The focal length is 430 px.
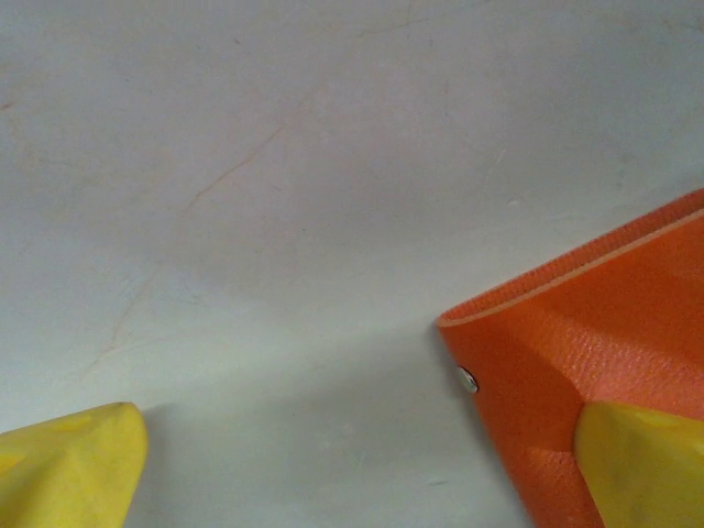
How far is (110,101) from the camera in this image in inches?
3.64

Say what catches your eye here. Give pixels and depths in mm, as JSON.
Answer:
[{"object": "card holder", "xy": [594, 352], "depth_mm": 87}]

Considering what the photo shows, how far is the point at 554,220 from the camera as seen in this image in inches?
3.77

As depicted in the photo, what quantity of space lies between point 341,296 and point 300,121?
0.129ft

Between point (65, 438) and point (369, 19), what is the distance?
0.324 ft

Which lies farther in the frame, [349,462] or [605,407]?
[349,462]

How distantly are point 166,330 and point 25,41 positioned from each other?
68 mm

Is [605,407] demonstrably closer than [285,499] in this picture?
Yes

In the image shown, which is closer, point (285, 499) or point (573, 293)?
point (573, 293)

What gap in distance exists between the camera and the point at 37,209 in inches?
3.77

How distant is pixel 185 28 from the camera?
0.090m

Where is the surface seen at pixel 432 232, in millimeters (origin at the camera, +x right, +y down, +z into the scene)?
(18, -7, 96)

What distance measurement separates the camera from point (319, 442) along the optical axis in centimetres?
10.4

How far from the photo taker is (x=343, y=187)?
3.74 inches

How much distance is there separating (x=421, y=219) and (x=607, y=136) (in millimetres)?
44

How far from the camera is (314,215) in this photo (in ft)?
0.314

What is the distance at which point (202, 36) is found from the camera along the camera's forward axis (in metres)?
0.090

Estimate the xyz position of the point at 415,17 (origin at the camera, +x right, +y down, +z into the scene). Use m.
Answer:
(0.013, -0.051, 0.090)
